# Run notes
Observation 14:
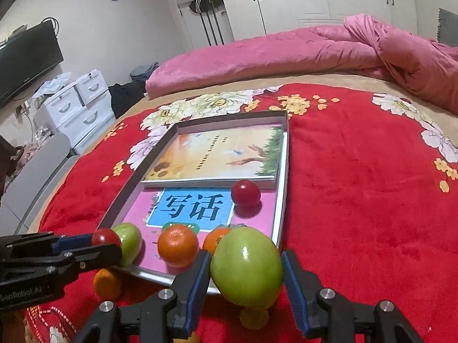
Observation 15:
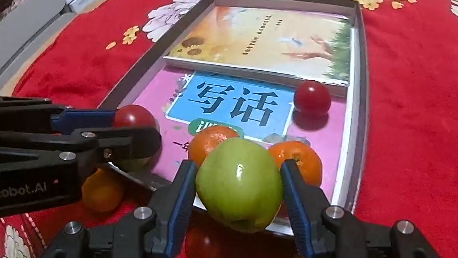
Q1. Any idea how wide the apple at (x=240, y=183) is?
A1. ~4.2 centimetres

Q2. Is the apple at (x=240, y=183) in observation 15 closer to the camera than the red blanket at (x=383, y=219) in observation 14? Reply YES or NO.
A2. YES

